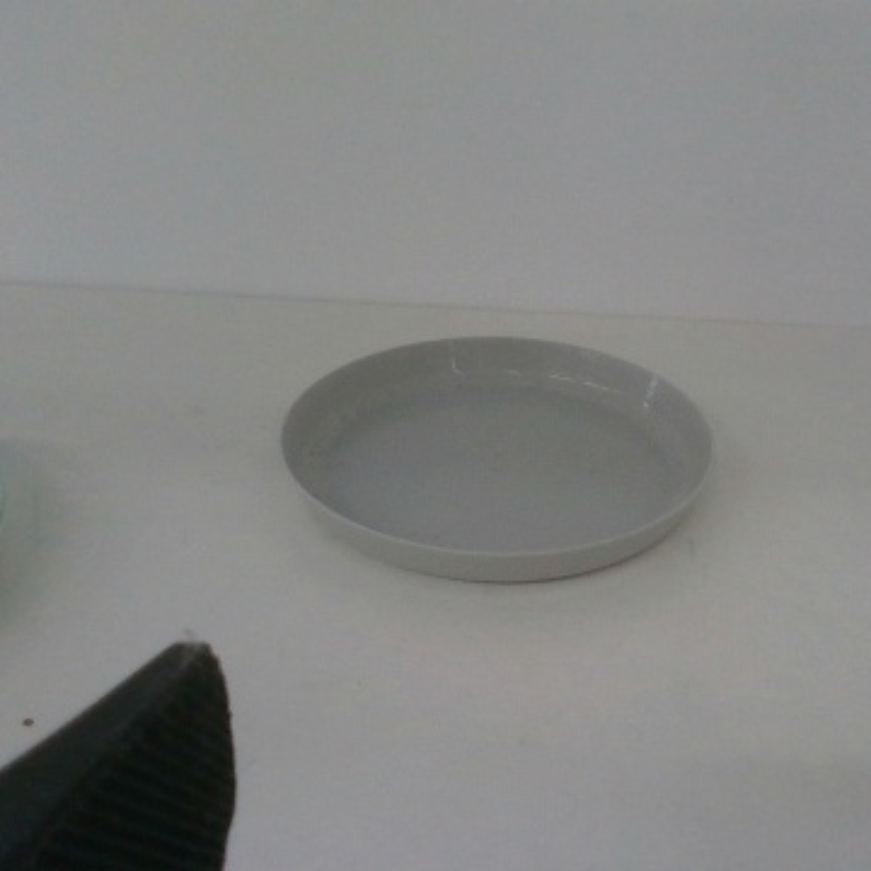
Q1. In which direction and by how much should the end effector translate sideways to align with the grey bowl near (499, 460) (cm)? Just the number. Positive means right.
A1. -1.0

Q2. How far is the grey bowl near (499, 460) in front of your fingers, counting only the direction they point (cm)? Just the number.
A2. 34.2

